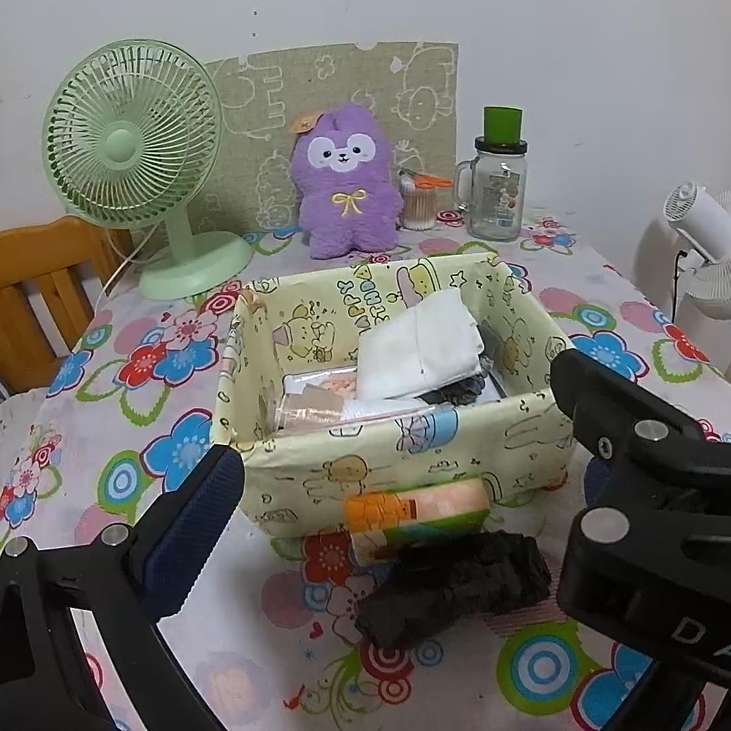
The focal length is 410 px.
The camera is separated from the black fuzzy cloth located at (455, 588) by 16 cm.
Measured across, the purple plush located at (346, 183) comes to 13 cm.
